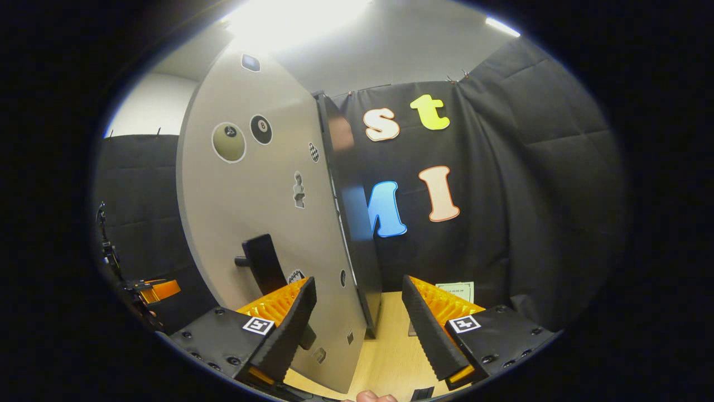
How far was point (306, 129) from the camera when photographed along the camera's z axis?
324 millimetres

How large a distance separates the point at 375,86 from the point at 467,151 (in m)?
0.72

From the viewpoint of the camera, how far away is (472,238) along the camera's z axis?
0.77m

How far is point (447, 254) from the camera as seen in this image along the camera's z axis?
2.662ft

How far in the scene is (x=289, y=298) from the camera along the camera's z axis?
0.10 metres

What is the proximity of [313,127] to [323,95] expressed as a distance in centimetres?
15.0

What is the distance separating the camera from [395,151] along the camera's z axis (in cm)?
86.5

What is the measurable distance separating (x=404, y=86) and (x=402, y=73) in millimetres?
179

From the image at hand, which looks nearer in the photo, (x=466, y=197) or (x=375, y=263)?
(x=375, y=263)

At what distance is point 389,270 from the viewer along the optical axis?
2.843 feet

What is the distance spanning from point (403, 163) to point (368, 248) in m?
0.53

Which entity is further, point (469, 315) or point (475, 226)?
point (475, 226)

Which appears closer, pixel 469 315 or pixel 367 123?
pixel 469 315

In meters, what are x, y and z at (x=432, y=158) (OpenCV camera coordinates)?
(0.383, -0.273, 0.834)

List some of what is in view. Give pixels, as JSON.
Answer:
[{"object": "door", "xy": [256, 223]}]

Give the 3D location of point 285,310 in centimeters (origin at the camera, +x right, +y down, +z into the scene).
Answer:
(-4.3, 7.2, 8.4)

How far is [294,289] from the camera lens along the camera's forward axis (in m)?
0.11

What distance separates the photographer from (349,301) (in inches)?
14.69
